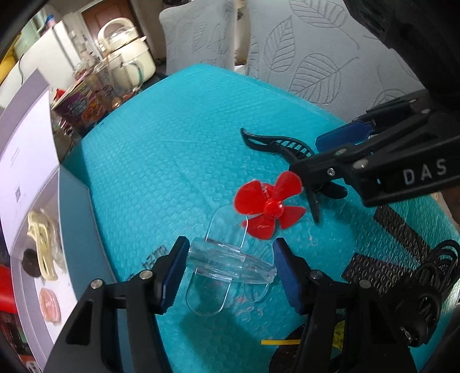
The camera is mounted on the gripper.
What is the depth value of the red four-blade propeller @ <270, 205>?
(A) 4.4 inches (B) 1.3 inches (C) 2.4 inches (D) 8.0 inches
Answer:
A
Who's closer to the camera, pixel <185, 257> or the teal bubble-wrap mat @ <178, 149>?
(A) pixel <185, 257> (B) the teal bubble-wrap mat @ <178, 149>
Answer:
A
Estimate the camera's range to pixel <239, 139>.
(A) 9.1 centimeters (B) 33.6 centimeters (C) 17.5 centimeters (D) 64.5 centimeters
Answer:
C
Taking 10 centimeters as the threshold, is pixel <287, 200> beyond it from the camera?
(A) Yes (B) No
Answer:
A
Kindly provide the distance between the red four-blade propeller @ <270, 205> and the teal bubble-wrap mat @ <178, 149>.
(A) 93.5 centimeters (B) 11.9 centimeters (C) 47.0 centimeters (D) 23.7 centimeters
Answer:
B
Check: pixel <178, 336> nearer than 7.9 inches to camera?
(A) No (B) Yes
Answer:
B
